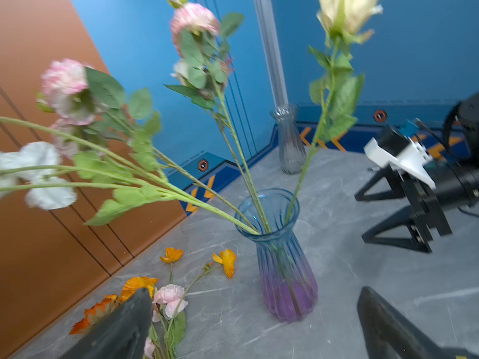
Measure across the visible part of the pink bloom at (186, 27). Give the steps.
True size ≈ 6.9 cm
Opposite edges: (172, 36), (212, 12)
Apparent size = √((212 - 172)² + (36 - 12)²) = 47 px
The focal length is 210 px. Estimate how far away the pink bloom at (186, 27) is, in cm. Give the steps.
Depth = focal length × true size / apparent size = 210 × 6.9 / 47 = 30.8 cm
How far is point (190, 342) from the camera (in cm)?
41.5
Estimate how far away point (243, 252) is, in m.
0.56
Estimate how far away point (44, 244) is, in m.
0.53
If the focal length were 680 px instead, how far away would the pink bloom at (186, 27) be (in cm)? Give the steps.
Depth = focal length × true size / apparent size = 680 × 6.9 / 47 = 99.8 cm
